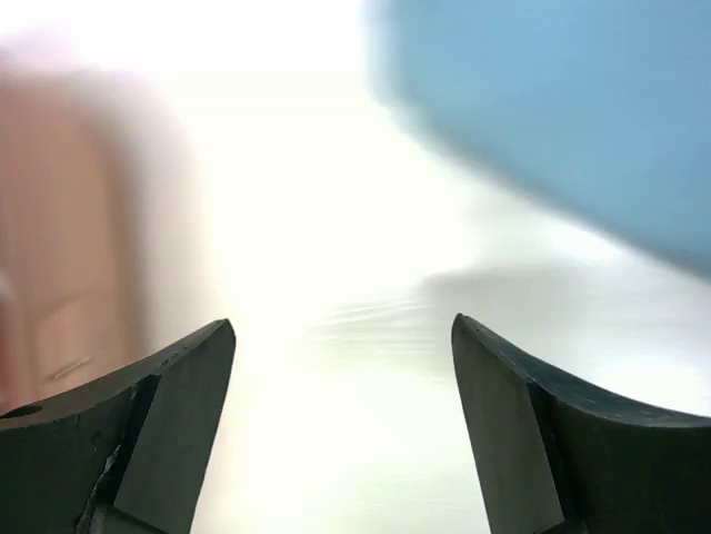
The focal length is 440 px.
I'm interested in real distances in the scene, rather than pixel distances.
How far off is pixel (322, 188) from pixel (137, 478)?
roughly 8.9 inches
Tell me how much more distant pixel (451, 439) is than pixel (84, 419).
roughly 7.7 inches
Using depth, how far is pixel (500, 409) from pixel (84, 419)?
roughly 3.3 inches
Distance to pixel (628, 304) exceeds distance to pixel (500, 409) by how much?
roughly 4.8 inches
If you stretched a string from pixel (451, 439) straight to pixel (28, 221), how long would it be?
roughly 11.4 inches
